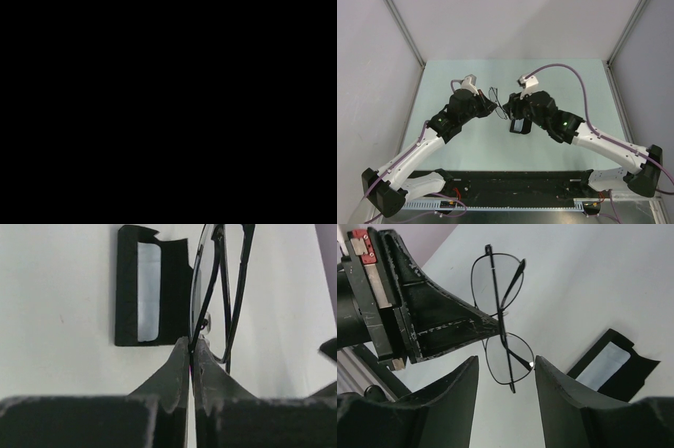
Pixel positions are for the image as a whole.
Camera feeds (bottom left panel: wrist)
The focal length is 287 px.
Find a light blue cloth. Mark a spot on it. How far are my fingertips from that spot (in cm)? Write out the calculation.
Where the fingertips would meet: at (192, 338), depth ~ 14.9 cm
Light blue cloth: at (149, 291), depth ~ 40.4 cm
Ahead = object depth - fingertip depth = 40.4 - 14.9 = 25.5 cm
Right of the fingertips ~ -6.4 cm
Down from the fingertips ~ -3.6 cm
Distance = sqrt(ahead**2 + right**2 + down**2) = sqrt(25.5**2 + (-6.4)**2 + (-3.6)**2) = 26.5 cm
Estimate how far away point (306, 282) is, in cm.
66.2
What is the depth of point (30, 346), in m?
0.31
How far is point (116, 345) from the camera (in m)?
0.37
